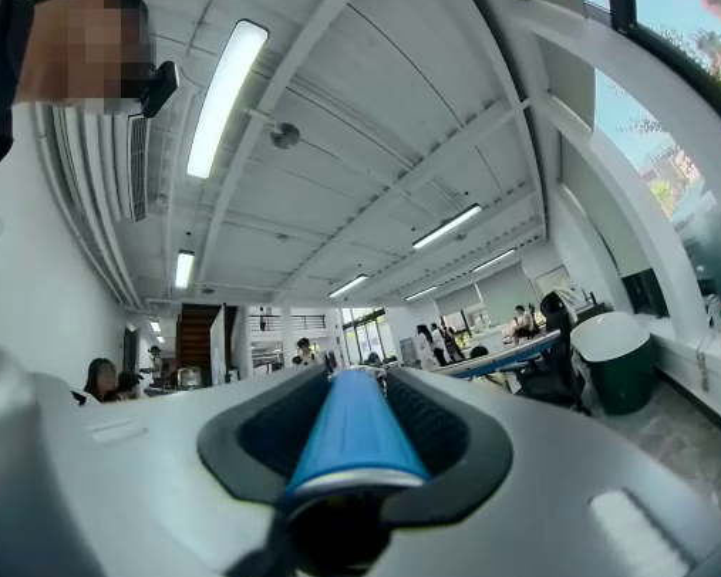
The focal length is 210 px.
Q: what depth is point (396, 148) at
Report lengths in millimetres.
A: Approximately 1880 mm
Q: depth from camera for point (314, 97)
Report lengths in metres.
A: Approximately 1.246 m
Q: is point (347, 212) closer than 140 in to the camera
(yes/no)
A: Yes
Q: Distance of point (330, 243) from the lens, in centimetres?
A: Approximately 323.9 cm
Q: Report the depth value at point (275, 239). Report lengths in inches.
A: Approximately 113.5 in
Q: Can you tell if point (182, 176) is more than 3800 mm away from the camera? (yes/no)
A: No
